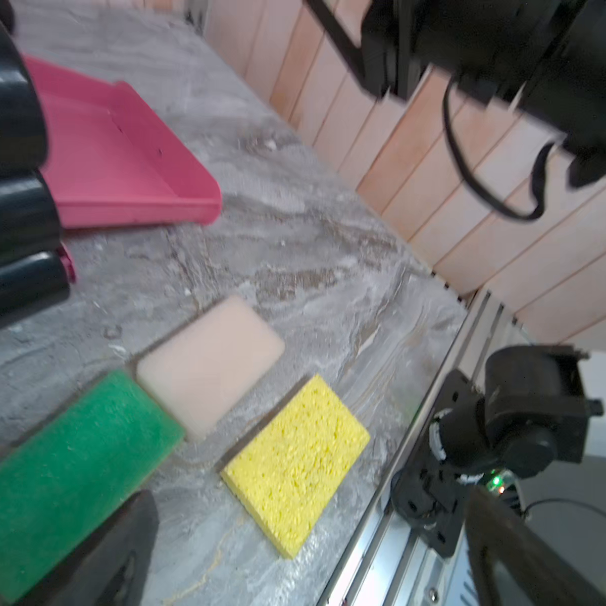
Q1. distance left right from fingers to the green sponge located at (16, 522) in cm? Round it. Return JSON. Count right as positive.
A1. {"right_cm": -16}

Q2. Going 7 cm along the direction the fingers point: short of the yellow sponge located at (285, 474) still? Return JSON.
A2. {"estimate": true}

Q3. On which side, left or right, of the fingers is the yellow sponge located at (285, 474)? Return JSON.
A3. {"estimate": "left"}

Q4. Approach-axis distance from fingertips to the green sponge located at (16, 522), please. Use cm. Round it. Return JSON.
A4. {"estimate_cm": 5}

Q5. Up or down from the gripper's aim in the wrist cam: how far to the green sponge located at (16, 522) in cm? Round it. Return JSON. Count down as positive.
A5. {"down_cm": 9}

